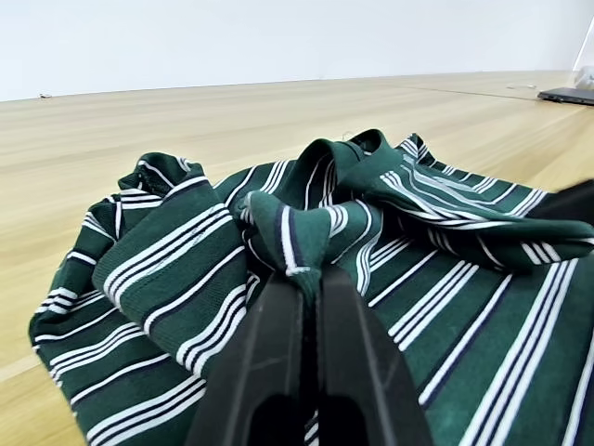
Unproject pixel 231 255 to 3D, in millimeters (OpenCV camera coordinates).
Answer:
(-27, 6, 106)

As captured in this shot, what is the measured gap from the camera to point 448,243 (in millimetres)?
159

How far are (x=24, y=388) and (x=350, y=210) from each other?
143mm

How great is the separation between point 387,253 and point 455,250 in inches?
1.55

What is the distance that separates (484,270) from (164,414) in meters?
0.159

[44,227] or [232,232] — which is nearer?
[232,232]

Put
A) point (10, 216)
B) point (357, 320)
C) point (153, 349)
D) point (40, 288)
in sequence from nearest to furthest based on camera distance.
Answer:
point (357, 320), point (153, 349), point (40, 288), point (10, 216)

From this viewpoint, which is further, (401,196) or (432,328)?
(401,196)

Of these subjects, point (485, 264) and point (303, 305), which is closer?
point (303, 305)

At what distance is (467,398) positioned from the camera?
104 mm

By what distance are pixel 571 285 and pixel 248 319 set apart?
17.9 cm

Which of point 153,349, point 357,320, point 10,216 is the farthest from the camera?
point 10,216

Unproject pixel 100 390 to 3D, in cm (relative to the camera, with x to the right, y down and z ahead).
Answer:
(-7.1, 5.3, 9.9)

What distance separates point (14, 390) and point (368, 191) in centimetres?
17.6

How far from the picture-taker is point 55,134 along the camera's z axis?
1.205 ft

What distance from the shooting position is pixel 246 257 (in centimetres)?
11.1

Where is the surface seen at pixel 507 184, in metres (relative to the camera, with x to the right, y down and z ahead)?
(0.191, -0.052, 0.262)

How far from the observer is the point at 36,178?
250 mm

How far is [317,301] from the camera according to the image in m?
0.073

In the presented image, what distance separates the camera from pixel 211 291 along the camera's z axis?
0.330 feet

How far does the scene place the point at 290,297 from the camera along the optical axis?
0.073 meters

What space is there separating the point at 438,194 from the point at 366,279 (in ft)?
0.291

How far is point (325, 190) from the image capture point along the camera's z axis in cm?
15.7
